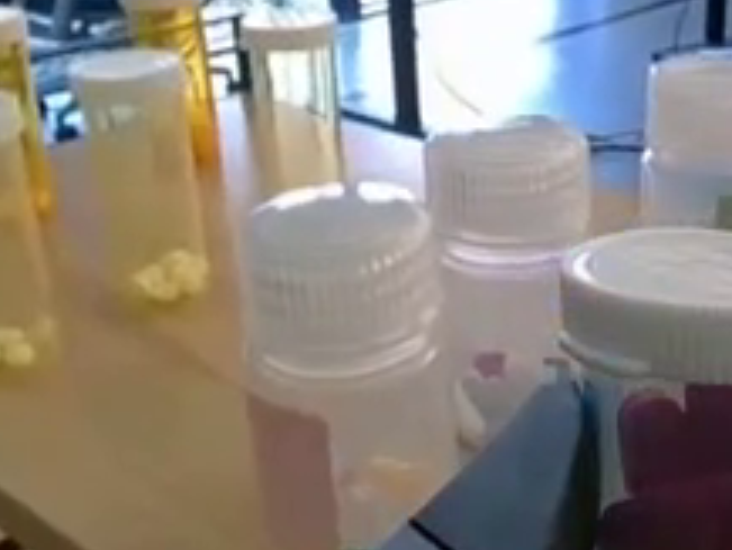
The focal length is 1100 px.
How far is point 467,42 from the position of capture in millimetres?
4284

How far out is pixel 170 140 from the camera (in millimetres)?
276

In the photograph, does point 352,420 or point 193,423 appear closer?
point 352,420

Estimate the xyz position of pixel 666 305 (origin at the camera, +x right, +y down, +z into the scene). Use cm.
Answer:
(2.5, 0.3, 8.9)

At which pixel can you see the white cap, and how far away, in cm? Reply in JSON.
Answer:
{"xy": [696, 298], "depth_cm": 8.9}

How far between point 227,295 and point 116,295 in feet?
0.095

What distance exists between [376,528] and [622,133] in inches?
126.89

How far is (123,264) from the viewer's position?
0.293 m

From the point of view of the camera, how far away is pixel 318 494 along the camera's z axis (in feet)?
0.592

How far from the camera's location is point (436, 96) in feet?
12.008

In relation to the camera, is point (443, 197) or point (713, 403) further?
point (443, 197)

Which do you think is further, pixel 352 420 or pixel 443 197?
pixel 443 197

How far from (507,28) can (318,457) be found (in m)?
4.407

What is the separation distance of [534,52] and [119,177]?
3953 millimetres

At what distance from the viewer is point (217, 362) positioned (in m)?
0.264

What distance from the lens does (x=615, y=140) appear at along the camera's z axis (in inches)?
126.73

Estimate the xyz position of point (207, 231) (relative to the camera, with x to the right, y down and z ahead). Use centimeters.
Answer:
(-4.4, -1.3, 33.4)

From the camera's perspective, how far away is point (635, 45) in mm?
4107

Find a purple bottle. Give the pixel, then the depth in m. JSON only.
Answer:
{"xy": [669, 541], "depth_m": 0.091}
